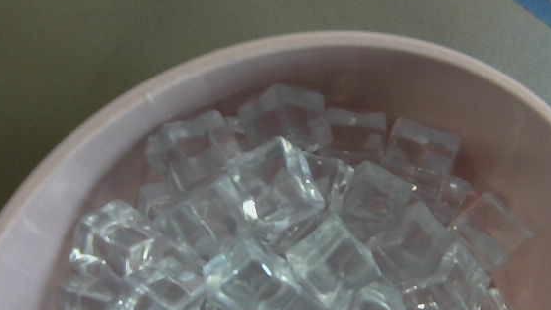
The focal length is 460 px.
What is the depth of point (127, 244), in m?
0.154
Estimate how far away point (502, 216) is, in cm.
17.0
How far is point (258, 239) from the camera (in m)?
0.156
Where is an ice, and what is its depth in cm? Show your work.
Pixel: (289, 112)
Edges: (238, 112), (327, 121)
Apparent size = sqrt((327 - 238)^2 + (121 - 112)^2) = 89 px
Actual size: about 3.3 cm
Depth = focal length * actual size / apparent size = 460 * 3.3 / 89 = 17.1 cm
